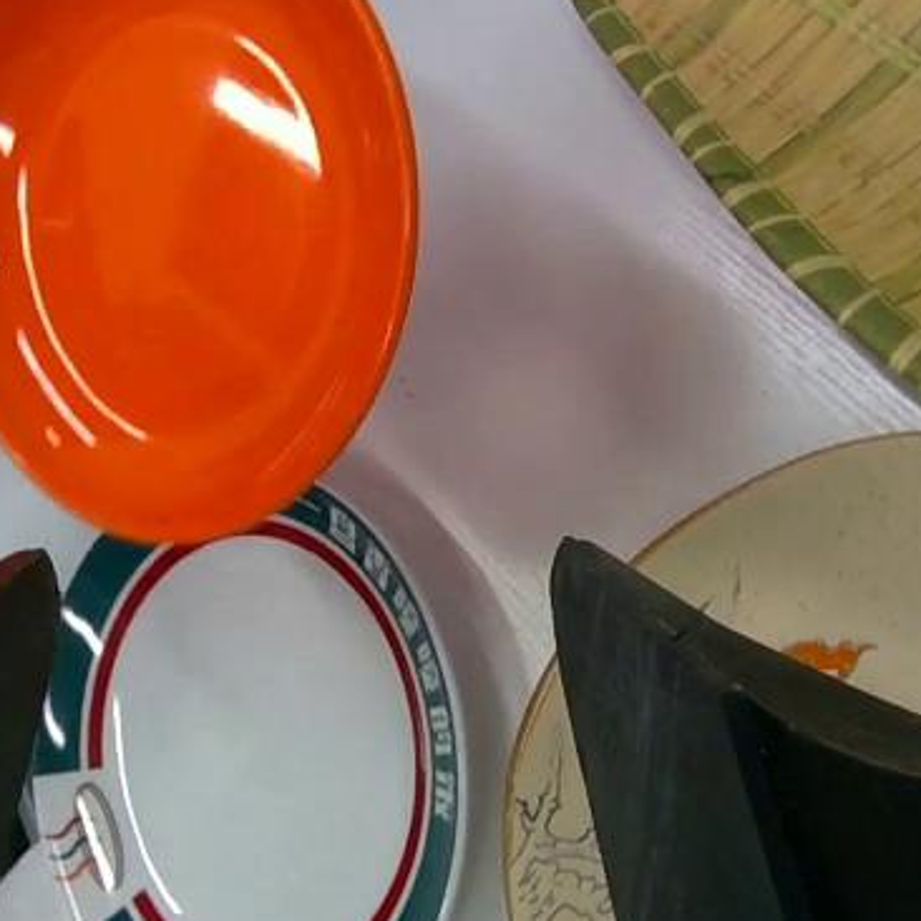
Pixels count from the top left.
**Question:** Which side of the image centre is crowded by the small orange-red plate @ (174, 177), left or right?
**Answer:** Left

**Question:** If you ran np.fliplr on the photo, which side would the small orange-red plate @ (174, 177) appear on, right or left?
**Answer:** Right

